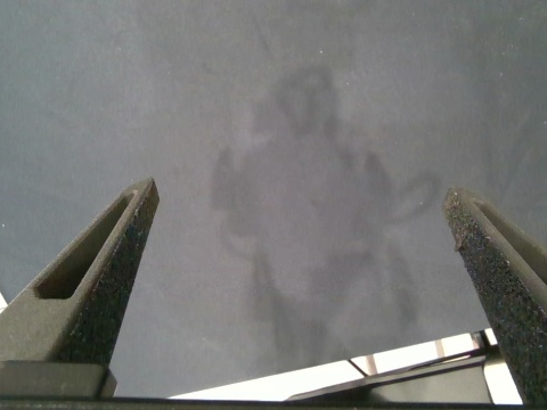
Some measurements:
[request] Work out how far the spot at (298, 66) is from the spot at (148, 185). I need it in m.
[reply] That's roughly 0.176 m.
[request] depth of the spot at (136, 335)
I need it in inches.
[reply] 13.2 in or so.
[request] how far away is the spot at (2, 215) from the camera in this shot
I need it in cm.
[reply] The spot at (2, 215) sits about 30.1 cm away.
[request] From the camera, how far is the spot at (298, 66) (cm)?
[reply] Maybe 25.6 cm.
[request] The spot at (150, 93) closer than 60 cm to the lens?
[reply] yes
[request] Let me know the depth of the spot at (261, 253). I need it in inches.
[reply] Close to 11.9 in.
